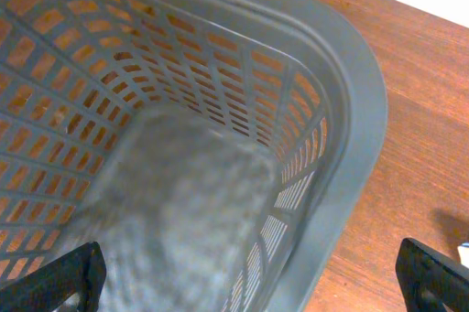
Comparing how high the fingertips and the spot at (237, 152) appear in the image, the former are lower.
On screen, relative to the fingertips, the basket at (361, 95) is higher.
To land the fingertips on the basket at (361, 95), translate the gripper 5 cm right, 3 cm up and 7 cm forward.
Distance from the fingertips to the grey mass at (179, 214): 32 cm.
